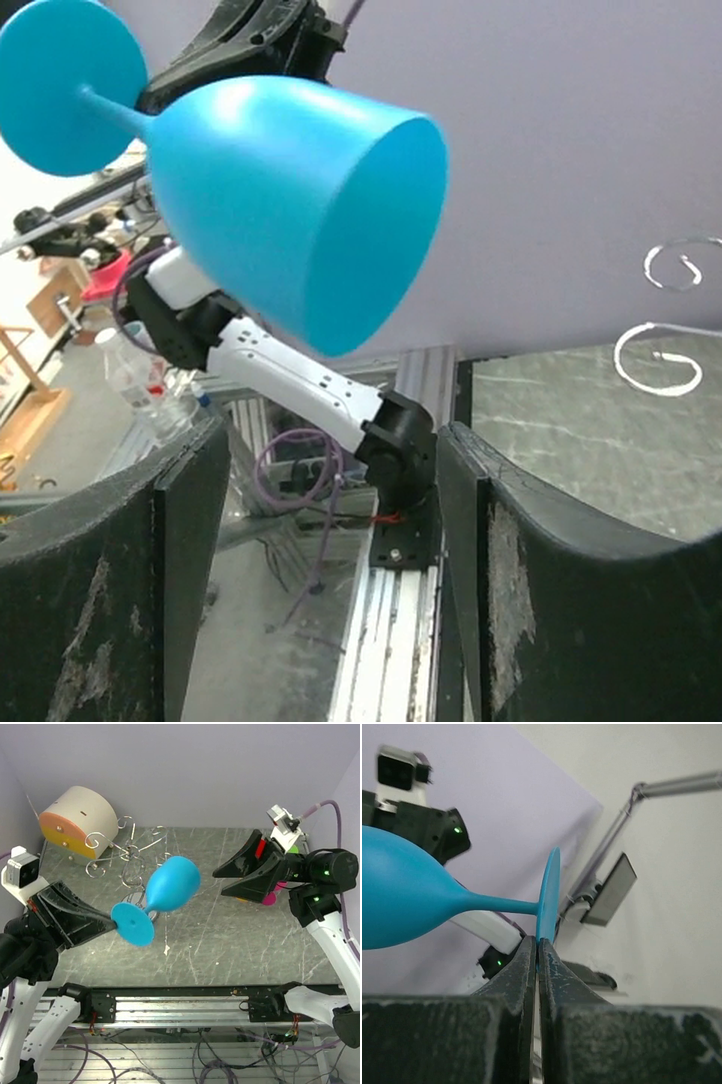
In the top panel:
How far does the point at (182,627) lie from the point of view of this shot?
108 millimetres
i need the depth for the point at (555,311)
868 millimetres
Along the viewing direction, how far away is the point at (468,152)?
739 millimetres
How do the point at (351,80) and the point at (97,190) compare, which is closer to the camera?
The point at (351,80)
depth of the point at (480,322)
904 millimetres
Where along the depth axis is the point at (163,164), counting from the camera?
191 millimetres
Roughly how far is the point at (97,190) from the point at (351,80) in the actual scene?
495 millimetres
